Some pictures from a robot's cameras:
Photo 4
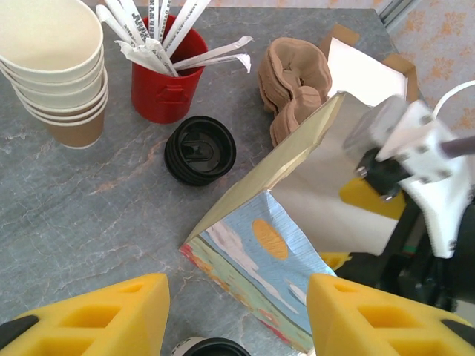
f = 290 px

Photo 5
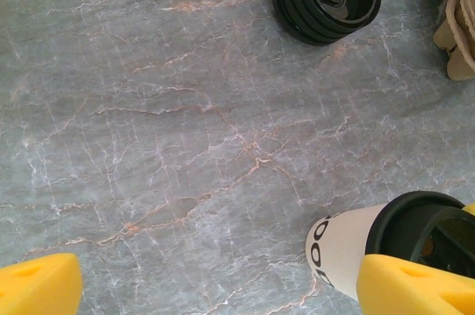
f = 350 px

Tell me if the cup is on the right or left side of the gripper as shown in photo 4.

left

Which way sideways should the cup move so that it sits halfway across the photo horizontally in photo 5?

left

